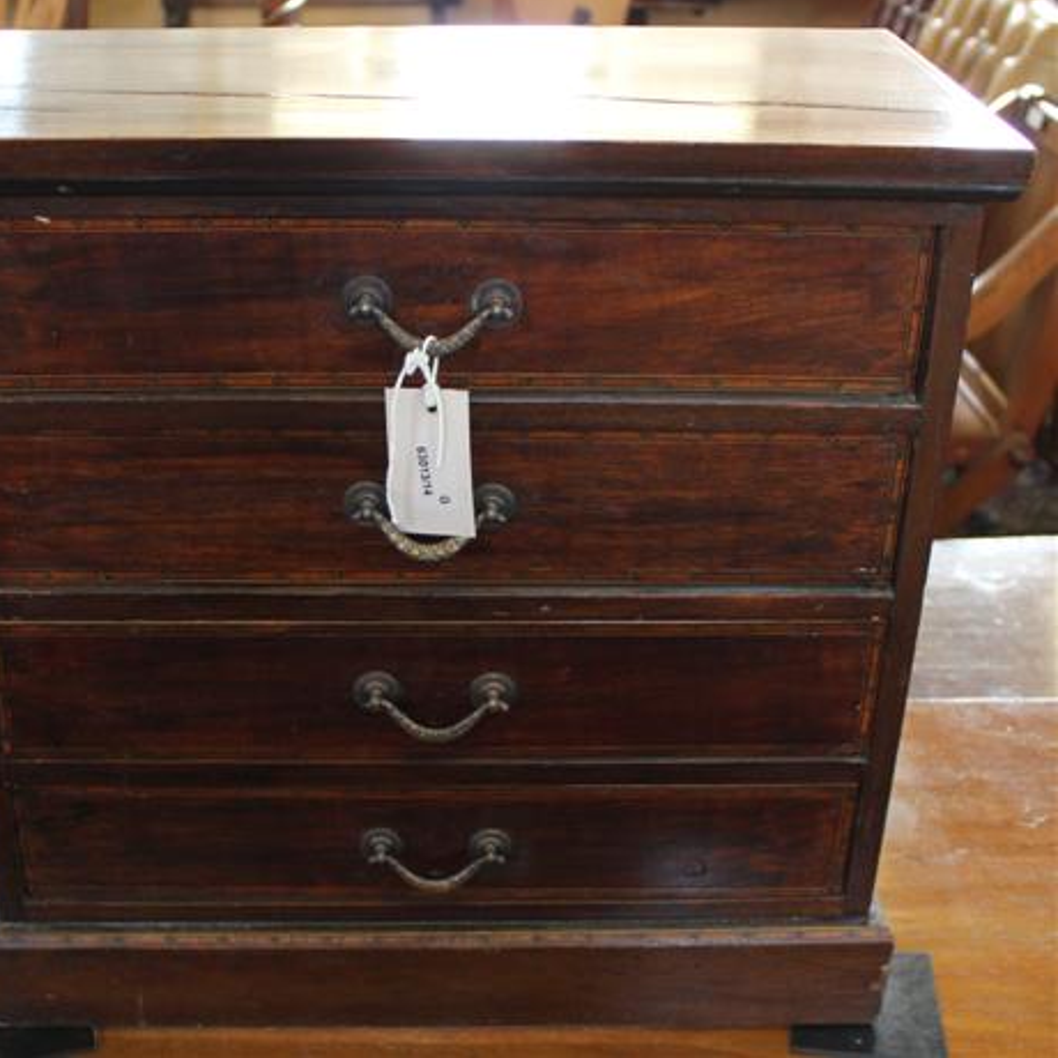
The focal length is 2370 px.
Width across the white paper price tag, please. Probably around 1.3 inches.
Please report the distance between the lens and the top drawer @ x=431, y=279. Around 35.9 inches.
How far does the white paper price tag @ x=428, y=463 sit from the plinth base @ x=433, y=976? approx 10.4 inches
